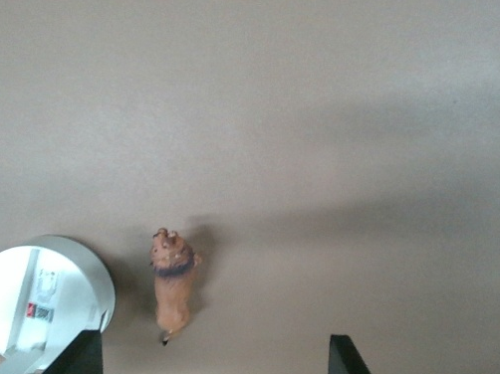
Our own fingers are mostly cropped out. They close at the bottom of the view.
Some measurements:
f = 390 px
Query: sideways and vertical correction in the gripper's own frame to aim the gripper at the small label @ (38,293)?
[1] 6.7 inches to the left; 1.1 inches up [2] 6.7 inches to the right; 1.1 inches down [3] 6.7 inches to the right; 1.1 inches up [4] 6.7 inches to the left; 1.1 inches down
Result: [4] 6.7 inches to the left; 1.1 inches down
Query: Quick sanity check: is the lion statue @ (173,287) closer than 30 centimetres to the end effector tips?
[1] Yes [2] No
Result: [1] Yes
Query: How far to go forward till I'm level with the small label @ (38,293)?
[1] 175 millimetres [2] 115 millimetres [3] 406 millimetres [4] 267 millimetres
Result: [1] 175 millimetres
